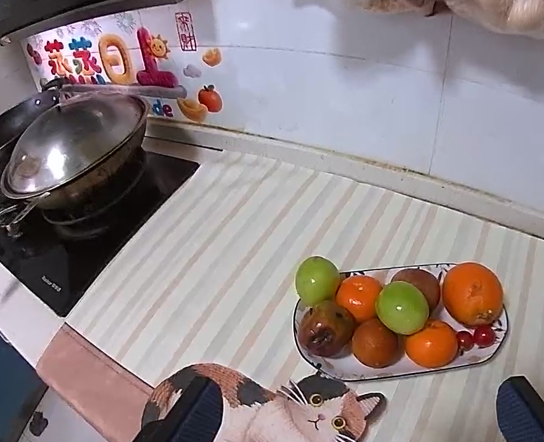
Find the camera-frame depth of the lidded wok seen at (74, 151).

60.5 cm

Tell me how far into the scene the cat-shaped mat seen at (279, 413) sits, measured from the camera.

42.6 cm

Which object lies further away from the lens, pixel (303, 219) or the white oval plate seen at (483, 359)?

pixel (303, 219)

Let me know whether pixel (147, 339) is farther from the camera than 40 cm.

yep

